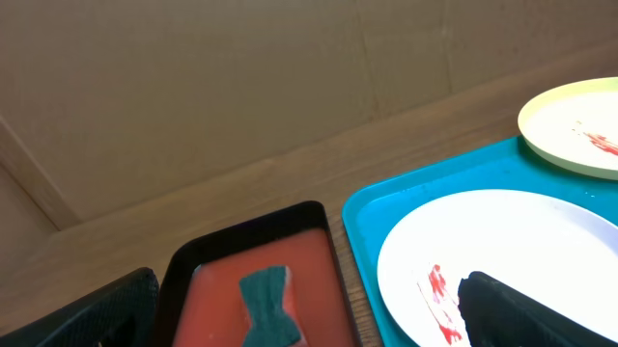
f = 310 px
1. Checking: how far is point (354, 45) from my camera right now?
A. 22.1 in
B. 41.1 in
A
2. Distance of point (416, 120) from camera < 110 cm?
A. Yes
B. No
A
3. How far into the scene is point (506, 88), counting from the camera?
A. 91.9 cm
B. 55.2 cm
B
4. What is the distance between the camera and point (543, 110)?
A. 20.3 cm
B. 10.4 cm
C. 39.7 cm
C
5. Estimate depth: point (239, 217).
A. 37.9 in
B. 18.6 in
B
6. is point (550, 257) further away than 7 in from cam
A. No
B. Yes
B
